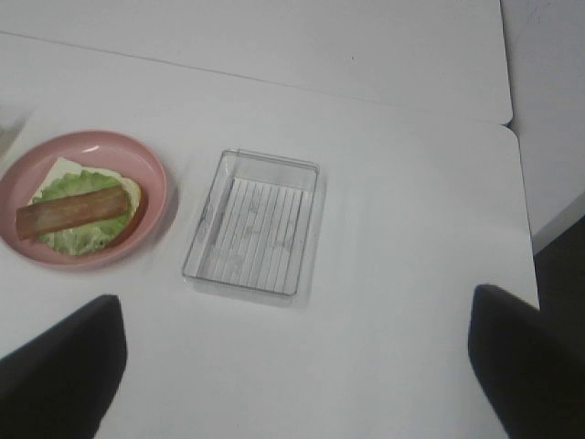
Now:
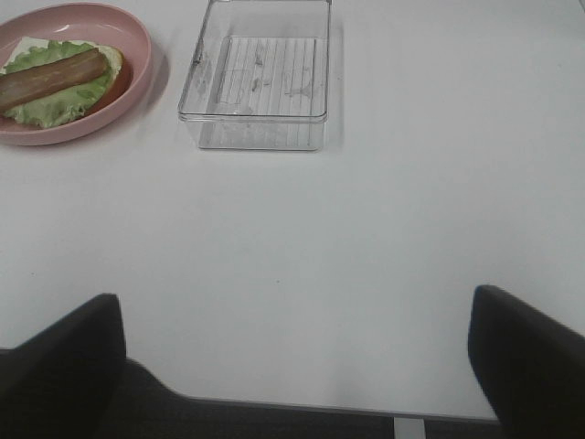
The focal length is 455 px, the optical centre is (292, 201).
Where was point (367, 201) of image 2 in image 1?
[318, 363]
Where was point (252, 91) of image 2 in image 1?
[243, 238]
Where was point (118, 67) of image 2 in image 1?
[136, 203]
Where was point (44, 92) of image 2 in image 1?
[73, 224]
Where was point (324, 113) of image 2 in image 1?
[294, 292]
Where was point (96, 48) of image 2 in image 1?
[120, 185]
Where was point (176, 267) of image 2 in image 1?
[162, 403]
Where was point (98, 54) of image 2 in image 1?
[121, 192]
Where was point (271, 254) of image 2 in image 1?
[236, 402]
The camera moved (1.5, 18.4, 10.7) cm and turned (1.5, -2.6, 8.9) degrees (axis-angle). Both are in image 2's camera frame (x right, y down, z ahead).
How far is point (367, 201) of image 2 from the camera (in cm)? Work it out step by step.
Match in image 1: (318, 363)
Lens distortion: small
Corrected for the turn = (318, 363) rotated by (-1.5, 2.6, -8.9) degrees = (365, 370)
Shift in y = 370 - 201 = 169 px
Pixels from centre = 370 - 201 = 169 px
Depth = (focal length * move down - pixels from centre * move ahead) / shift = (455 * 18.4 - 169 * 10.7) / 169 = (8372 - 1808.3) / 169 = 6563.7 / 169 = 38.8 cm
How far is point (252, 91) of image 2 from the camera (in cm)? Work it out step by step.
Match in image 1: (243, 238)
Lens distortion: small
Corrected for the turn = (243, 238) rotated by (-1.5, 2.6, -8.9) degrees = (271, 255)
Shift in y = 255 - 91 = 164 px
Pixels from centre = 255 - 201 = 54 px
Depth = (focal length * move down - pixels from centre * move ahead) / shift = (455 * 18.4 - 54 * 10.7) / 164 = (8372 - 577.8) / 164 = 7794.2 / 164 = 47.5 cm
